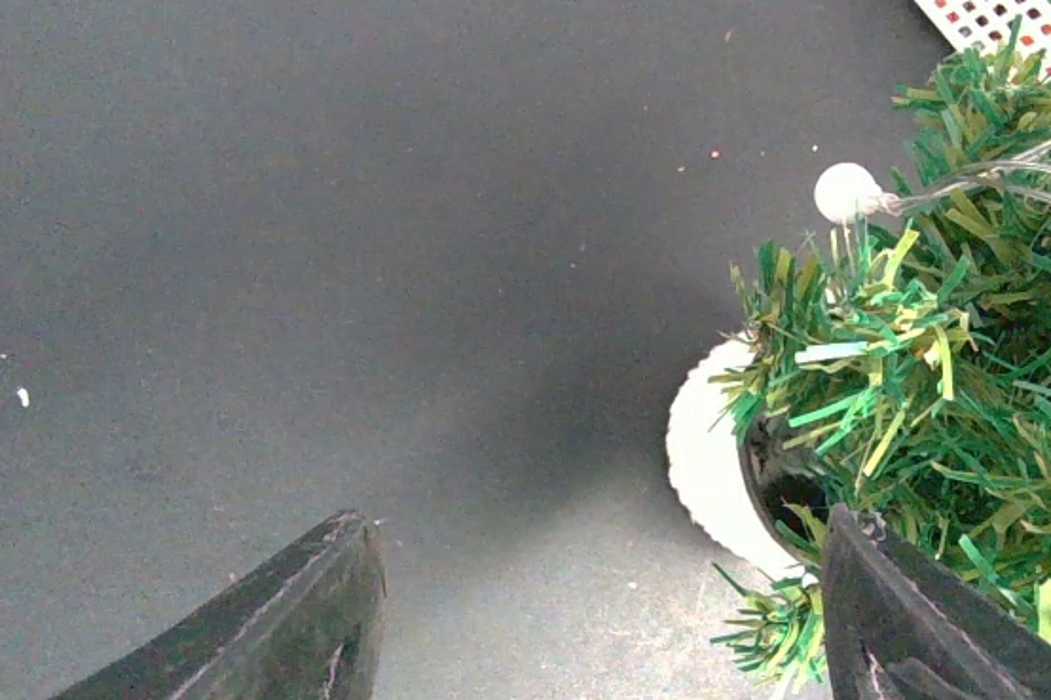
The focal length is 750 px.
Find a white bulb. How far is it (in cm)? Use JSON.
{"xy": [848, 194], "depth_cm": 19.3}
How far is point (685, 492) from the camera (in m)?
0.29
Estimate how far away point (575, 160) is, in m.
0.32
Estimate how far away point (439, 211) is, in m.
0.29
